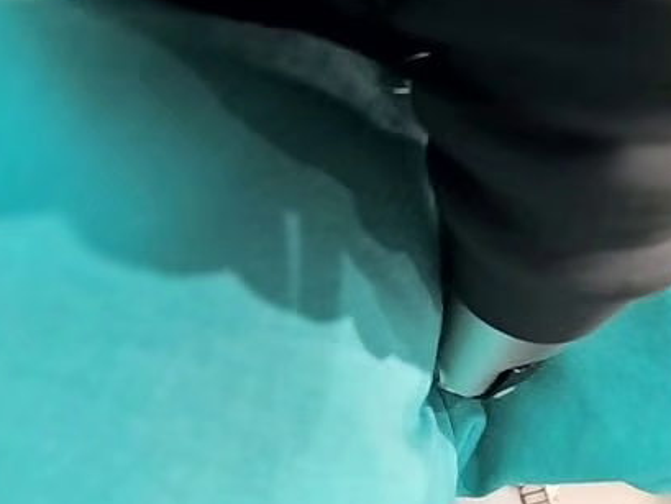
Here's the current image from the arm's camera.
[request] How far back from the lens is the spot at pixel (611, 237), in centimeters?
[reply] The spot at pixel (611, 237) sits about 6.9 centimeters away.
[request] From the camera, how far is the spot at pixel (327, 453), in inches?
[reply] Roughly 3.4 inches.
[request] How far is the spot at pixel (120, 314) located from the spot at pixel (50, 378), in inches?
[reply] Somewhere around 0.5 inches.
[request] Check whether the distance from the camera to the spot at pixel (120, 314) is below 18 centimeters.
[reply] Yes.
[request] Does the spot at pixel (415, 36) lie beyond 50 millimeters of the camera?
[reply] Yes.
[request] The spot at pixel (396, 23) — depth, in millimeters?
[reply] Estimated at 66 millimeters.
